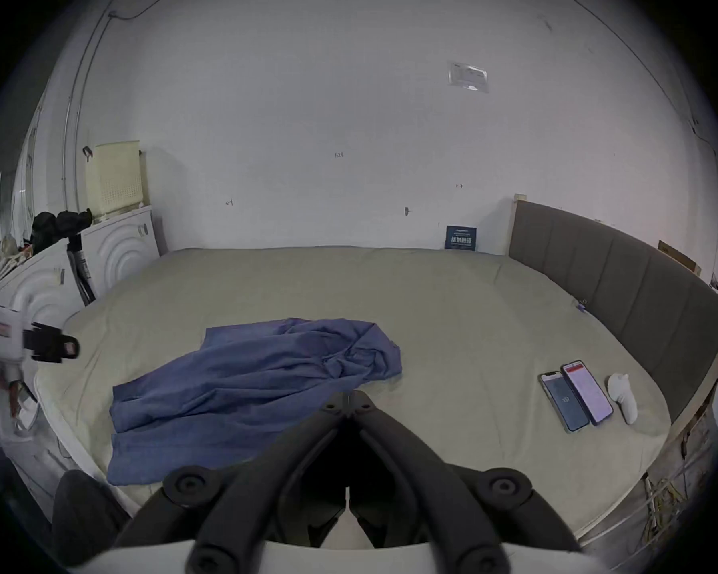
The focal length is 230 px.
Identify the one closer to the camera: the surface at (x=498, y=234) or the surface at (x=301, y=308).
the surface at (x=301, y=308)
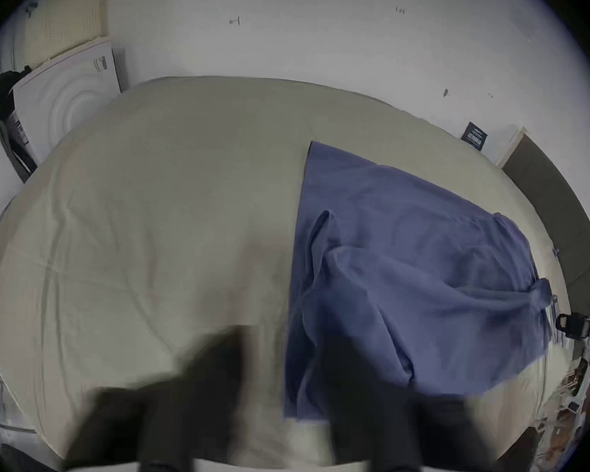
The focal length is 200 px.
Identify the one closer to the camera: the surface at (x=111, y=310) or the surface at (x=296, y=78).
the surface at (x=111, y=310)
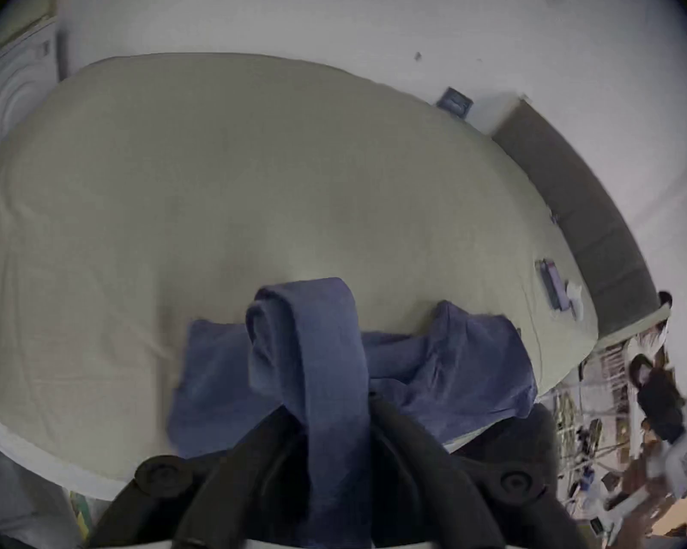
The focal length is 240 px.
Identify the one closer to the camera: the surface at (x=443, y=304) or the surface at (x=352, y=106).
the surface at (x=443, y=304)
